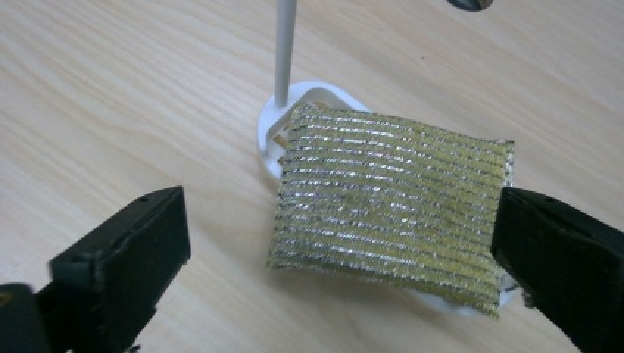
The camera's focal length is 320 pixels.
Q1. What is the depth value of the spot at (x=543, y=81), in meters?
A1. The depth is 0.248 m.

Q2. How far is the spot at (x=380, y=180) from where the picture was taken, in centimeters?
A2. It's roughly 15.9 cm from the lens.

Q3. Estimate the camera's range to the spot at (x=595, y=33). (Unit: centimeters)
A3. Approximately 27.1 cm.

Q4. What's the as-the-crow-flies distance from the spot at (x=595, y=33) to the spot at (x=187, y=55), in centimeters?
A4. Around 33.3 cm, point to point.

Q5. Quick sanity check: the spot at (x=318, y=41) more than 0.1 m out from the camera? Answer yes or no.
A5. Yes.

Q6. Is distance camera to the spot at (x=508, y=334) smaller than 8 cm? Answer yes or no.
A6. No.

